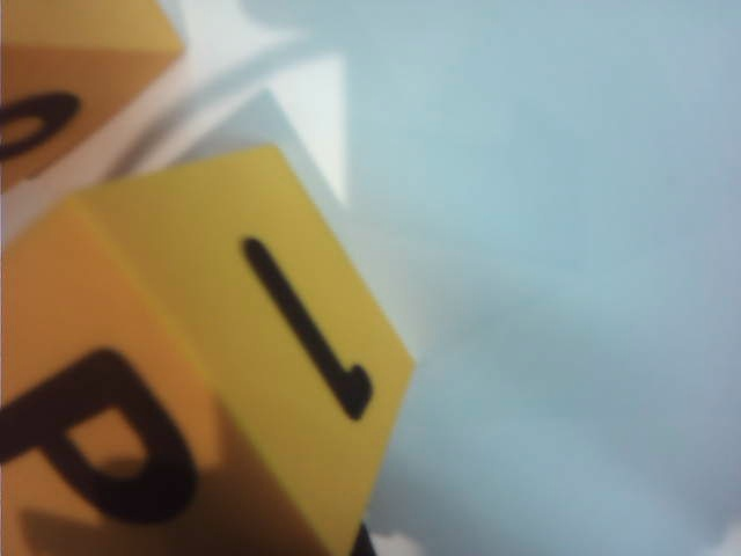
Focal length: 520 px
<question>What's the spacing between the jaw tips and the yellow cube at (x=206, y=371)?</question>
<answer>Something like 1.8 inches.</answer>
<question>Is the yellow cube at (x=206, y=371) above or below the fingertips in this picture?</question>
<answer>The yellow cube at (x=206, y=371) appears above the fingertips in the picture.</answer>
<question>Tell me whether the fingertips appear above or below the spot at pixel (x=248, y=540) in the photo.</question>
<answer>In the photo, the fingertips are above the spot at pixel (x=248, y=540).</answer>
